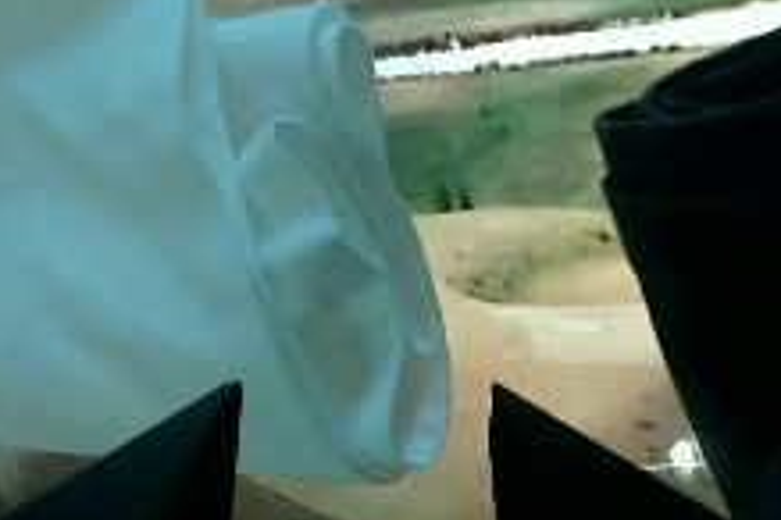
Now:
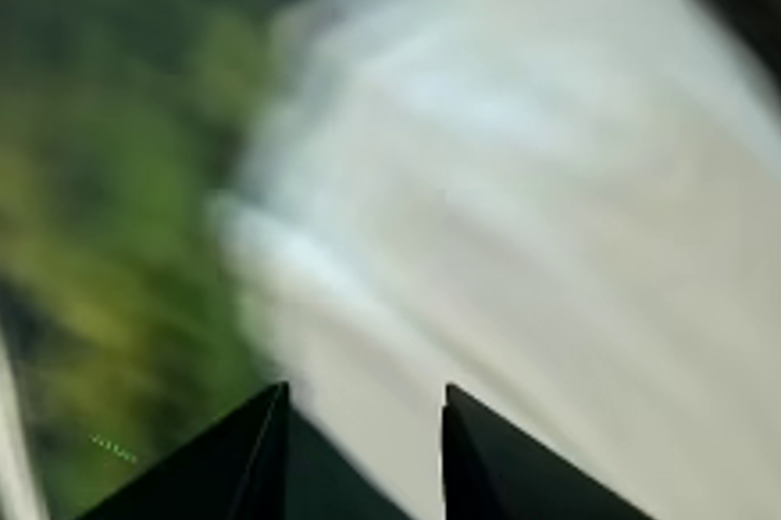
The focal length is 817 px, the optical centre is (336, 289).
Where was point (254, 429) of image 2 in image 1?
on the gripper
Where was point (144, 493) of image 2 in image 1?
on the gripper
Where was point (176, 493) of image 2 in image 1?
on the gripper
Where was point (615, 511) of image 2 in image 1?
on the gripper
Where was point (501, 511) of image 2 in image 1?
on the gripper
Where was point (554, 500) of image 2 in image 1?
on the gripper
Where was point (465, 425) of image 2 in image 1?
on the gripper
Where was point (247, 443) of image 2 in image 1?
on the gripper
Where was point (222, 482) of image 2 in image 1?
on the gripper
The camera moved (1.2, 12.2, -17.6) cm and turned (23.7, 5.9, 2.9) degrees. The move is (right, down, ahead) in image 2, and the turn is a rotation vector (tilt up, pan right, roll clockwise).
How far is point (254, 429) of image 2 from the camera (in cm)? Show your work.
Same point in image 1: it moves with the camera, so can't triangulate
Depth by eye ≈ 13.5 cm
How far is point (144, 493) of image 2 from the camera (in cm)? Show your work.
Same point in image 1: it moves with the camera, so can't triangulate
Depth by eye ≈ 10.9 cm
